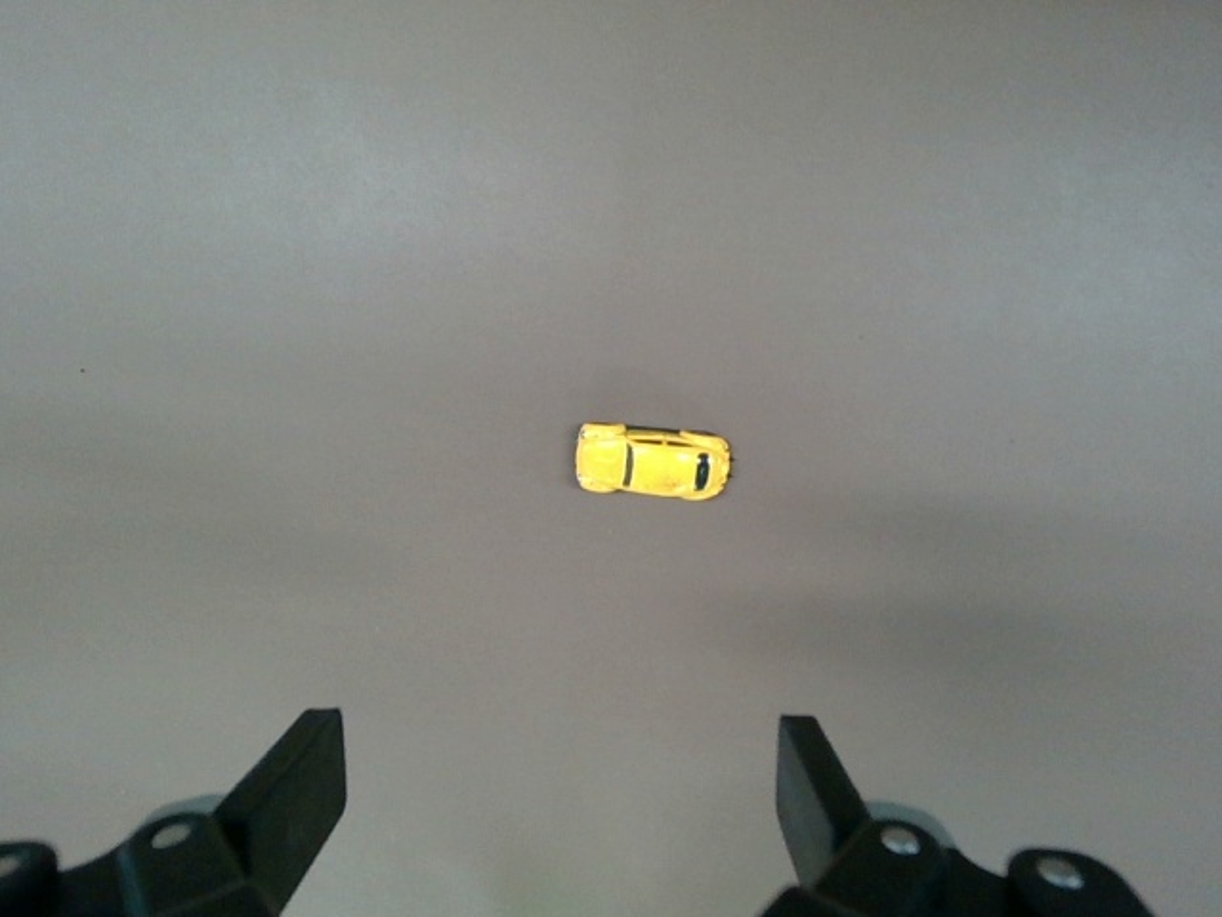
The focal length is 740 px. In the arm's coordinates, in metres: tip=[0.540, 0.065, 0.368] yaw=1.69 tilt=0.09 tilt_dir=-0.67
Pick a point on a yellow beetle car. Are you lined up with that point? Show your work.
Yellow beetle car: pixel (638, 459)
Going straight down, the gripper lands at: (625, 460)
Offset right in the picture ≈ 0.008 m
Offset up in the picture ≈ 0.002 m
Picture right, in the arm's axes = (cos(yaw), sin(yaw)) = (cos(1.69), sin(1.69)) = (-0.119, 0.993)
Picture up, in the arm's axes = (-sin(yaw), cos(yaw)) = (-0.993, -0.119)
Move = offset right × picture right + offset up × picture up = 0.008 × (-0.119, 0.993) + 0.002 × (-0.993, -0.119) = (-0.003, 0.008) m
Goal = tip + move = (0.540, 0.065) + (-0.003, 0.008) = (0.537, 0.073) m
Distance to move = √((-0.003)² + 0.008²) = 0.009 m
Lined up (within 0.02 m)? 0.009 < 0.02, so yes
